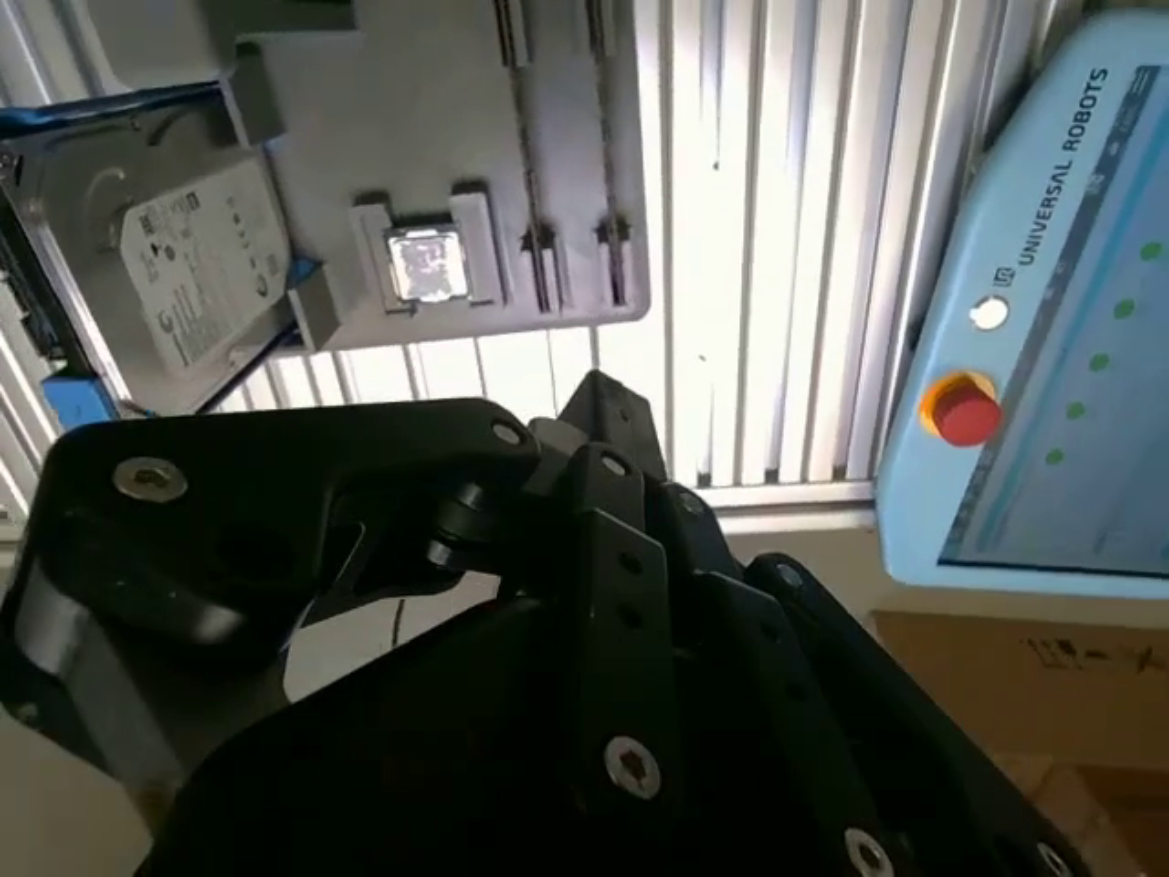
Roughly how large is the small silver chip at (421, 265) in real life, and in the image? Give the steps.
Actual size ≈ 3.6 cm
Opposite edges: (391, 270), (463, 259)
Size in pixels = √((463 − 391)² + (270 − 259)²) = 73 px
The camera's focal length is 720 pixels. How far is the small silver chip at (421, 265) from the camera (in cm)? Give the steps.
Depth = focal length × actual size ÷ size in pixels = 720 × 3.6 ÷ 73 = 35.5 cm
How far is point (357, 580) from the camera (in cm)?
9.7
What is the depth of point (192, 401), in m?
0.27
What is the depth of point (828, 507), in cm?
43.8
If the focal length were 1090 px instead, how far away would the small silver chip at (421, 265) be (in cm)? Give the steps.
Depth = focal length × actual size ÷ size in pixels = 1090 × 3.6 ÷ 73 = 53.8 cm
